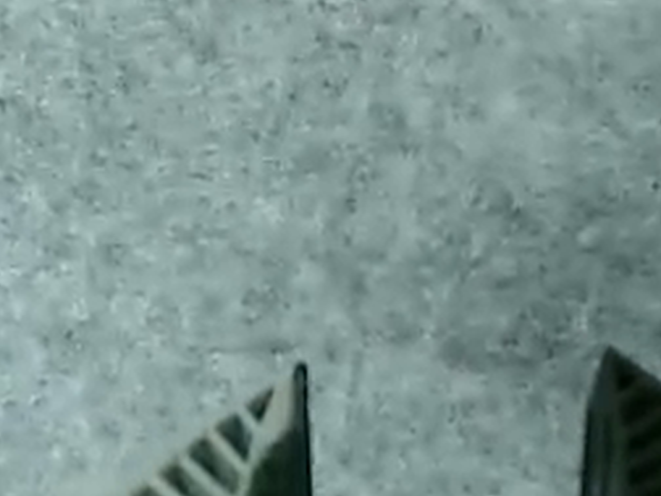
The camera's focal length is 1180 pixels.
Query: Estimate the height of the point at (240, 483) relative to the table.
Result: 6.8 cm
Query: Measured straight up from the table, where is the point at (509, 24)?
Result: 0.0 cm
